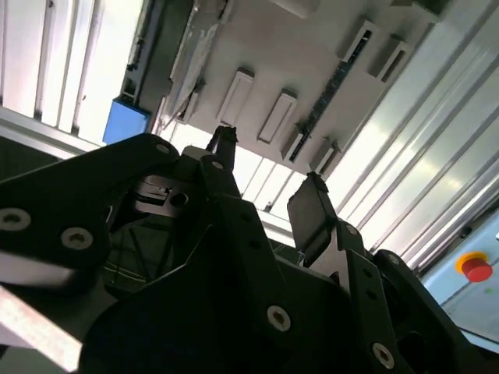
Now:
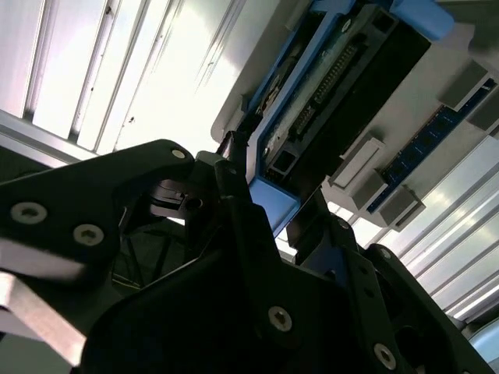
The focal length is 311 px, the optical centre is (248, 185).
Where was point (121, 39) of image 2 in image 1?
[63, 28]
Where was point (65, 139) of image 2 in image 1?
[31, 118]
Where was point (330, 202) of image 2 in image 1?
[265, 159]
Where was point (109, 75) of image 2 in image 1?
[59, 60]
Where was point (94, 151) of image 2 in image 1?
[57, 127]
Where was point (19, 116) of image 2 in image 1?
out of view
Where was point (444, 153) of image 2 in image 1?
[354, 104]
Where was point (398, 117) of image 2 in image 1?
[305, 74]
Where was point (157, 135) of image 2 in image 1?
[106, 110]
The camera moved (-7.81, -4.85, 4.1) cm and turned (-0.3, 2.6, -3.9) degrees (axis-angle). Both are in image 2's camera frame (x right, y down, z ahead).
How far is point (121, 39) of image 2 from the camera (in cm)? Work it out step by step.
Match in image 1: (63, 28)
Lens distortion: small
Without the rotation = (63, 28) rotated by (0.3, -2.6, 3.9) degrees = (54, 8)
Disparity in x = 54 - 121 = -67 px
Pixels from centre = 54 - 248 = -194 px
Depth = (focal length * move right - pixels from centre * move ahead) / disparity = (311 * (-7.81) - (-194) * 4.1) / (-67) = (-2428.91 - (-795.4)) / (-67) = -1633.51 / (-67) = 24.4 cm
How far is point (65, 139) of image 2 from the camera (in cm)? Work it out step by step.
Match in image 1: (31, 118)
Lens distortion: small
Without the rotation = (31, 118) rotated by (0.3, -2.6, 3.9) degrees = (14, 98)
Disparity in x = 14 - 65 = -51 px
Pixels from centre = 14 - 248 = -234 px
Depth = (focal length * move right - pixels from centre * move ahead) / disparity = (311 * (-7.81) - (-234) * 4.1) / (-51) = (-2428.91 - (-959.4)) / (-51) = -1469.51 / (-51) = 28.8 cm
